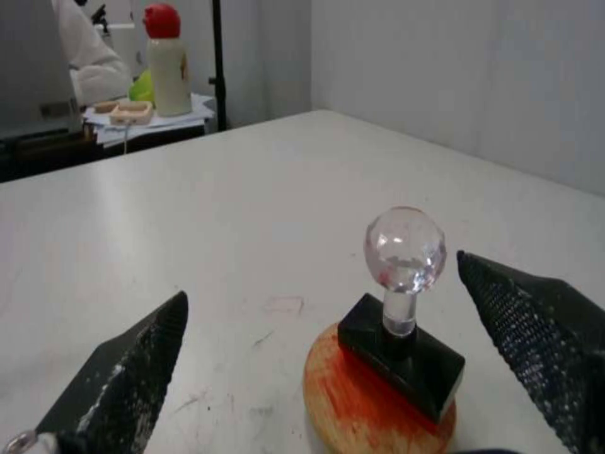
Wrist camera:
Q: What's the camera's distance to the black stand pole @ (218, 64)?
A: About 76.1 centimetres.
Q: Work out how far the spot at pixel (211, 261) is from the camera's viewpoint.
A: About 24.1 centimetres.
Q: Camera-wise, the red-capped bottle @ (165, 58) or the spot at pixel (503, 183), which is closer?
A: The spot at pixel (503, 183).
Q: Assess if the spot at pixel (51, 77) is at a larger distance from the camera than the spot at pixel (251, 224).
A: Yes.
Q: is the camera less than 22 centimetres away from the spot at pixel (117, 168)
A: No.
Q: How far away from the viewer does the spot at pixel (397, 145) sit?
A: About 44.5 centimetres.
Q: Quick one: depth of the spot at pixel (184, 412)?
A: About 15.0 centimetres.
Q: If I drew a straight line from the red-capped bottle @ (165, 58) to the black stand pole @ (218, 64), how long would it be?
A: About 12.2 centimetres.
